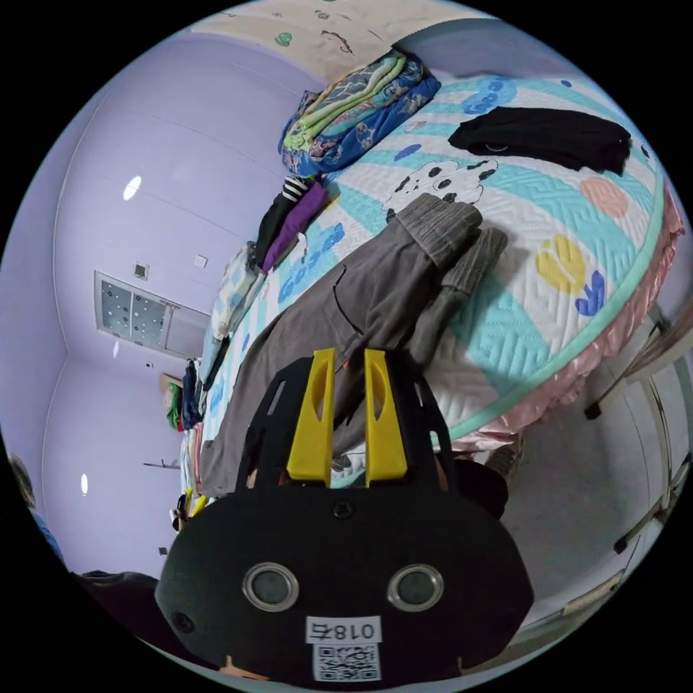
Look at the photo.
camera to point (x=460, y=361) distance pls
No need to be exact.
Approximately 16 centimeters.
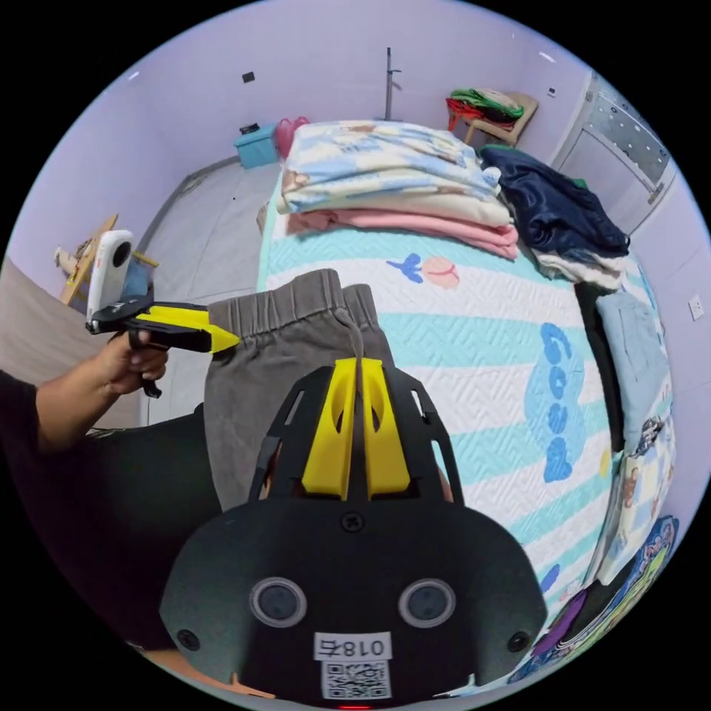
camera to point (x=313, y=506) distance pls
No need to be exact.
Approximately 5 centimeters.
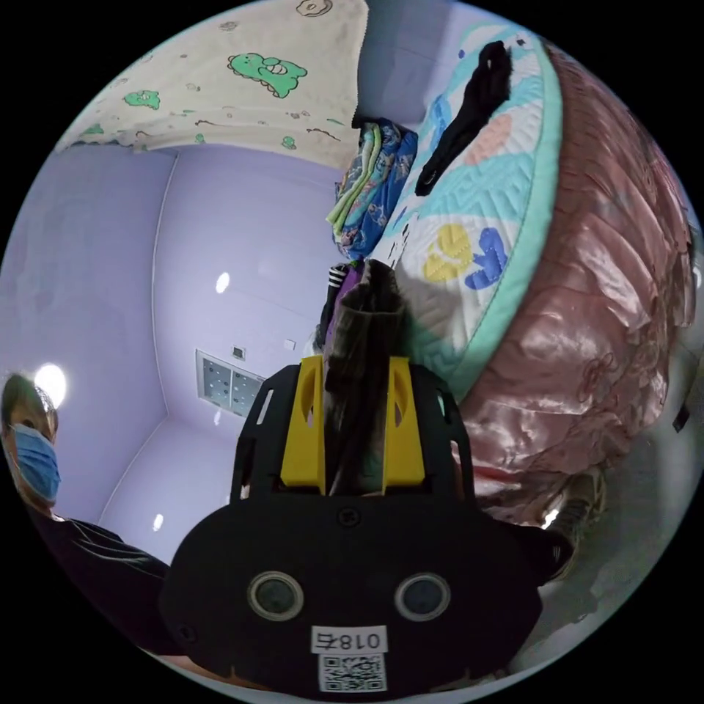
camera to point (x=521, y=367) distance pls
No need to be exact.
Approximately 11 centimeters.
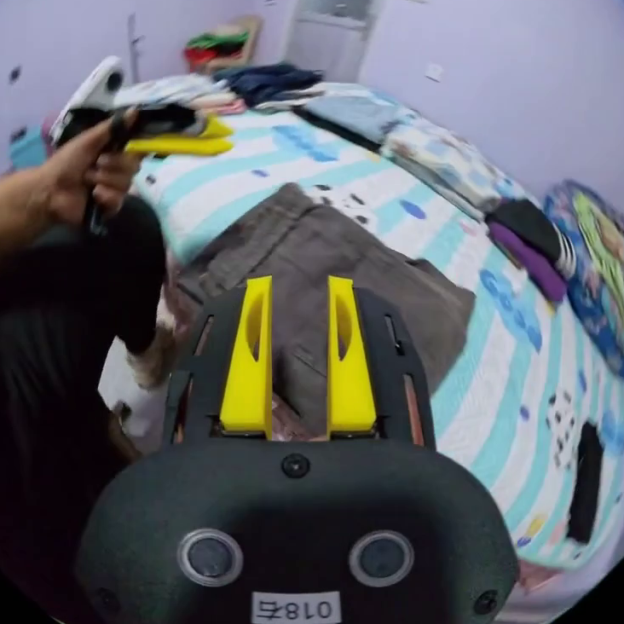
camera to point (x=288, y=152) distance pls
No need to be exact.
Approximately 50 centimeters.
